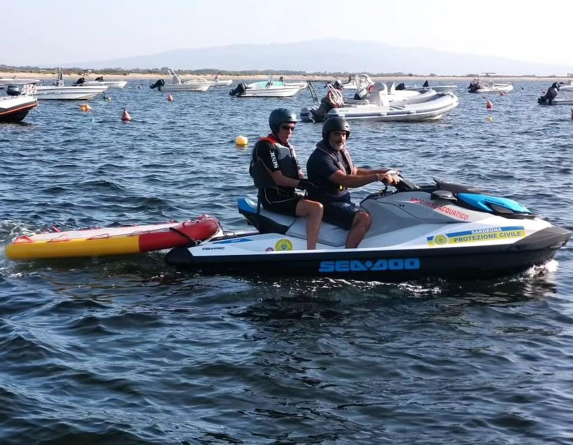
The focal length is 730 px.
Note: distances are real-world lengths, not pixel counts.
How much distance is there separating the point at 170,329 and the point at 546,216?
22.7ft

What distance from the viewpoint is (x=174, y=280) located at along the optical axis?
8508mm

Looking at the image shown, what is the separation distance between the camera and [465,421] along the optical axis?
5254 mm

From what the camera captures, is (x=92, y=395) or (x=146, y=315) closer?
(x=92, y=395)

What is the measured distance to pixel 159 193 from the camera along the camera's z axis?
543 inches

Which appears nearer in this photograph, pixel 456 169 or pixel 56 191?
pixel 56 191

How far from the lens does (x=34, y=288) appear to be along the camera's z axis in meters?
8.20

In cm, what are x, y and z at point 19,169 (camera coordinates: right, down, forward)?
(-617, -123, 1688)

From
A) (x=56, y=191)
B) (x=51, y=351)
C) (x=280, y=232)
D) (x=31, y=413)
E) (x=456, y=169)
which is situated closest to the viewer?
(x=31, y=413)

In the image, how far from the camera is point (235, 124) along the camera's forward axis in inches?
1202

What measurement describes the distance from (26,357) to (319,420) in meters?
2.69

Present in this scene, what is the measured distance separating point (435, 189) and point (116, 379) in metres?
4.10

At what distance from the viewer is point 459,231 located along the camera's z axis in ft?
26.0

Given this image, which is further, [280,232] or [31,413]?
[280,232]

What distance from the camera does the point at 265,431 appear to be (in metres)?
5.13

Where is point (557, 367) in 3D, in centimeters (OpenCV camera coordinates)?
(229, 123, 617)

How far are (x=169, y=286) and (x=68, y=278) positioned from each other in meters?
1.26

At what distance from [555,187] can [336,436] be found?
10.7 meters

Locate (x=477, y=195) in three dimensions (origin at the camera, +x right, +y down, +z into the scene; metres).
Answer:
(2.12, -0.29, 8.11)

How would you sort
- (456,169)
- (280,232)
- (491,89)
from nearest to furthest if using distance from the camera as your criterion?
(280,232) < (456,169) < (491,89)

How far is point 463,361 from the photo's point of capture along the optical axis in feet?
20.6

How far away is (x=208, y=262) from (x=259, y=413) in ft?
11.0

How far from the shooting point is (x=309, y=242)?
8.20 m
